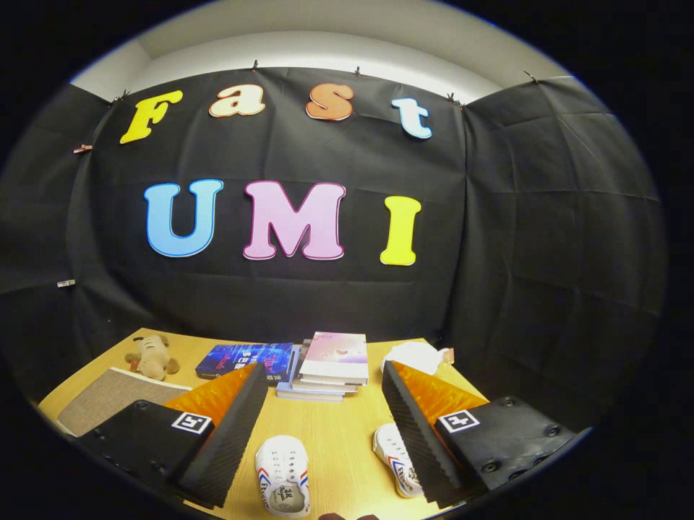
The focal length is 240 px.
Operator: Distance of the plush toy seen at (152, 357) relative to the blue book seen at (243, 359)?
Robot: 28.7 centimetres.
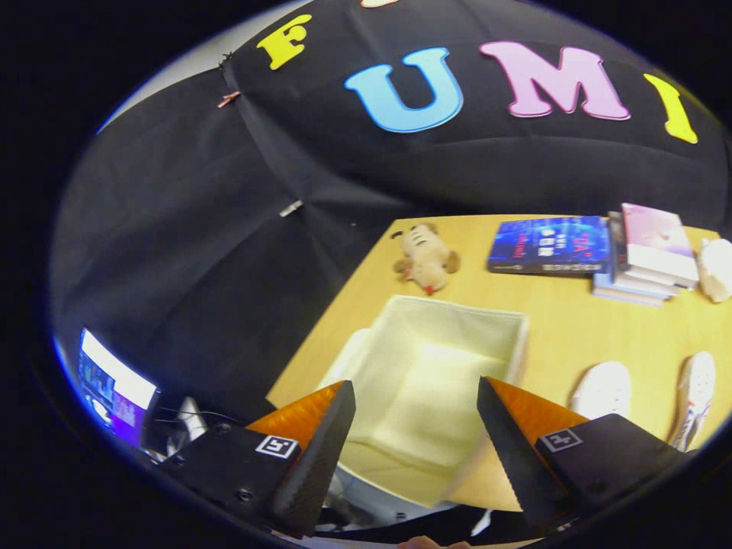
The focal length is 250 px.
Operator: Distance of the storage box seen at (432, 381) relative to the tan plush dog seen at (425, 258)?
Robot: 32.3 centimetres.
